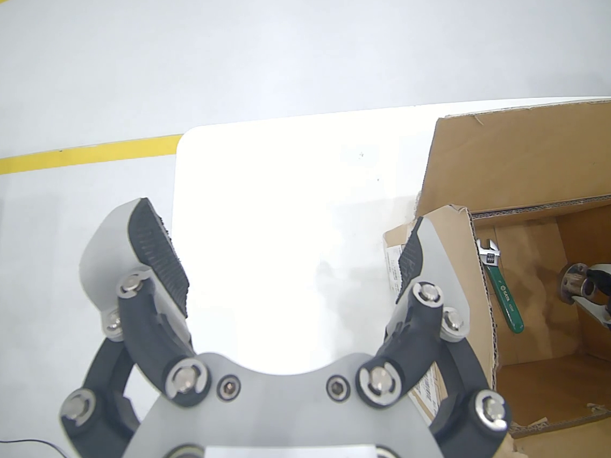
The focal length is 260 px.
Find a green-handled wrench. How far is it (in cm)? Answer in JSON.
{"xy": [490, 255], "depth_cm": 40.3}
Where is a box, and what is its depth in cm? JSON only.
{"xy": [547, 181], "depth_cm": 24.9}
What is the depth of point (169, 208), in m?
1.196
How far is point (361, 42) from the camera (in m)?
1.235
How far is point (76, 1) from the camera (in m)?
1.524
